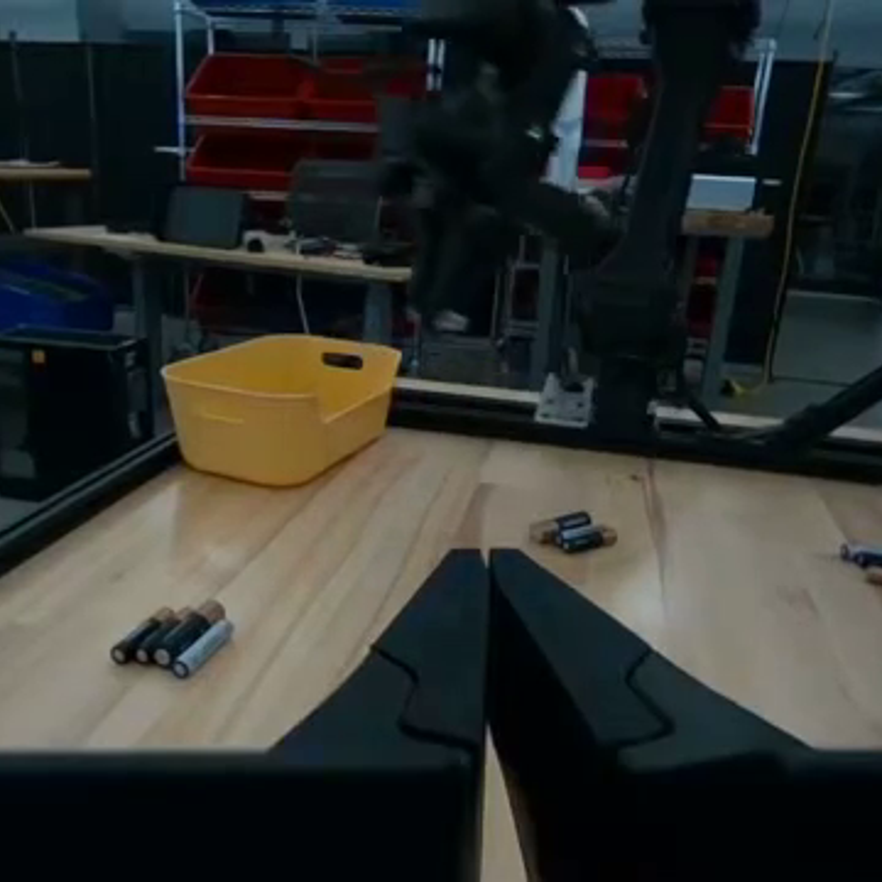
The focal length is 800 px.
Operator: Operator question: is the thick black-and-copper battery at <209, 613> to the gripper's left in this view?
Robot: yep
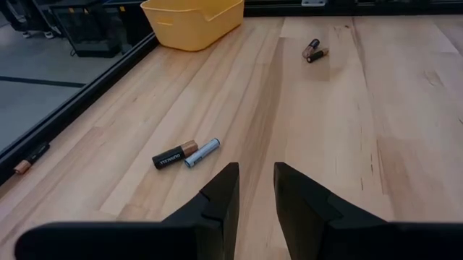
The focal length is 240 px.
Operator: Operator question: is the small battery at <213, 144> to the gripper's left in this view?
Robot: yep
